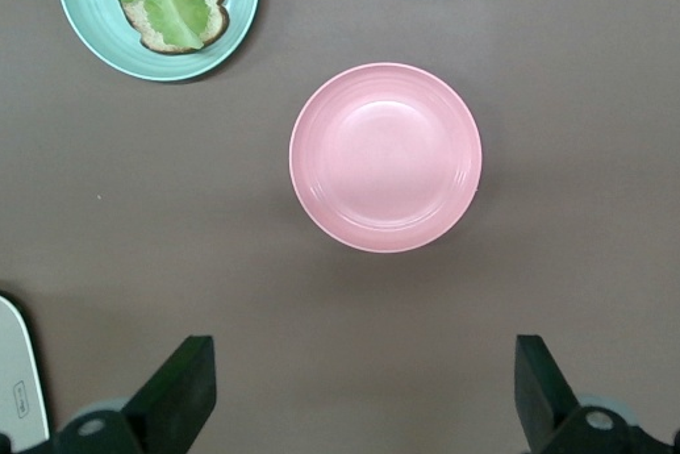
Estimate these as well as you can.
the pink plate at [384, 148] width estimate: 19.7 centimetres
the green plate at [92, 9] observed depth: 51.8 centimetres
depth of the pink plate at [384, 148]: 54.5 centimetres
